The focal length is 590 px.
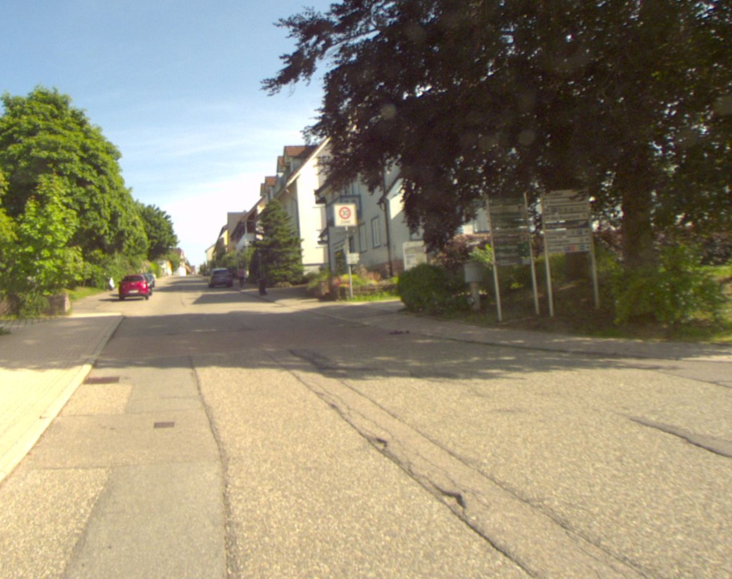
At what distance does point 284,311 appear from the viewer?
2158cm

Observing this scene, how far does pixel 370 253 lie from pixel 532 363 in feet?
67.5

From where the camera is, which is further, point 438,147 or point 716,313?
point 438,147

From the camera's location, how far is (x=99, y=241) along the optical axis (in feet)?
110

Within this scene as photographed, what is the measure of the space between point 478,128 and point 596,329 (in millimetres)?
4535

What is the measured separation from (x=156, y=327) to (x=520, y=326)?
967 cm

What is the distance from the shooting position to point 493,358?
10.8 meters

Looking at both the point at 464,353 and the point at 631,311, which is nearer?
the point at 464,353

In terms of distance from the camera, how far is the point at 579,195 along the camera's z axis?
13826 millimetres

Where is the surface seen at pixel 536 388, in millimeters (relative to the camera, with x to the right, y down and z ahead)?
(2042, 1279, 8351)

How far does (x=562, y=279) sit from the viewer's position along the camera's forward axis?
19.0 metres

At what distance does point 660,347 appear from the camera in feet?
38.5

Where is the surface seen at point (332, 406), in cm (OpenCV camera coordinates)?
(-47, 139, 715)

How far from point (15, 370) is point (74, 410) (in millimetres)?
3844

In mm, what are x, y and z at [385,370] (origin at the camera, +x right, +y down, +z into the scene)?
(179, 1253, 9515)

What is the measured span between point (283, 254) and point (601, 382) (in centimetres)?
3472

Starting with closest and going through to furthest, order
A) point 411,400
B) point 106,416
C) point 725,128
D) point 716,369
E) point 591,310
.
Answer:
point 106,416 → point 411,400 → point 716,369 → point 725,128 → point 591,310

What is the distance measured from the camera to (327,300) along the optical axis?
978 inches

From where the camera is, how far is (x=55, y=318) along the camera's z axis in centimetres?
1983

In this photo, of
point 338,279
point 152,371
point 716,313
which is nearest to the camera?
point 152,371

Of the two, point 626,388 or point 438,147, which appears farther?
point 438,147

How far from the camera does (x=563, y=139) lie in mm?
12766

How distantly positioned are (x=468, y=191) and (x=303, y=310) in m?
8.39
